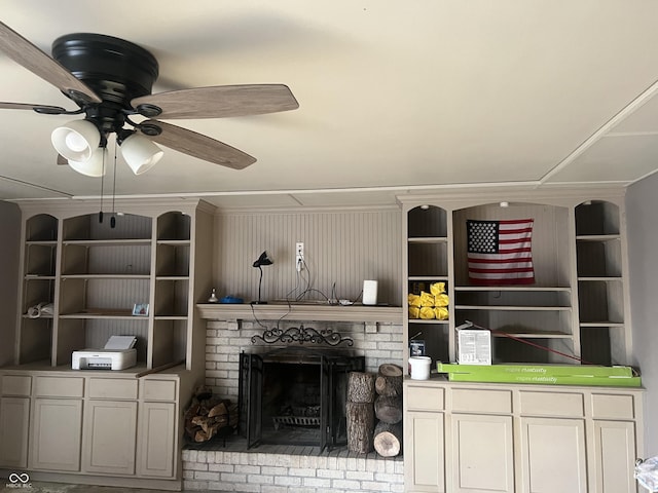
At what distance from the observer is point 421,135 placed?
2.36 meters

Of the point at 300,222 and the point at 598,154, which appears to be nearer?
the point at 598,154

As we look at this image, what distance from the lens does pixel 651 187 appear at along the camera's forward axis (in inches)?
122

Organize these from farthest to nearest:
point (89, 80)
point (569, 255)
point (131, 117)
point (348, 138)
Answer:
point (569, 255) > point (348, 138) > point (131, 117) > point (89, 80)

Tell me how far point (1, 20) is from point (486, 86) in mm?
1661

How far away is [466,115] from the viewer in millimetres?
2078

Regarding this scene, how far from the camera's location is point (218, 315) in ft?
13.7

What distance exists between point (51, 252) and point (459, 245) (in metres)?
4.11

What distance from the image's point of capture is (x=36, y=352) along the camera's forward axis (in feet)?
14.7

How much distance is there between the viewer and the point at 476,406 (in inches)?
134

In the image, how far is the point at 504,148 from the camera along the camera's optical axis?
259 centimetres

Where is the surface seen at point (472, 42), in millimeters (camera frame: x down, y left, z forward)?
(-664, -466, 1459)

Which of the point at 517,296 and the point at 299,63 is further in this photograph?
the point at 517,296

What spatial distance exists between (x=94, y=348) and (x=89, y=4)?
4098 millimetres

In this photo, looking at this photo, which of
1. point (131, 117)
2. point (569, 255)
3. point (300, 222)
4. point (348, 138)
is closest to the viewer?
point (131, 117)

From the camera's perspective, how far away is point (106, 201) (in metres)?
4.20

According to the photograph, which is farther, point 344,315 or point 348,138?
point 344,315

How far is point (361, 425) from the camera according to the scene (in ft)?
12.5

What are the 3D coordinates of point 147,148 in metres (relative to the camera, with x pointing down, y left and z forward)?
(-0.35, 0.64, 1.58)

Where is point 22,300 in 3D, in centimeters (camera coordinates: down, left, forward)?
(51, 293, 428)

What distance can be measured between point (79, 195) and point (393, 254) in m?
2.93

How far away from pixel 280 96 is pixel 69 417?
386 centimetres

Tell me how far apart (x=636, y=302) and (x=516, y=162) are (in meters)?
1.50
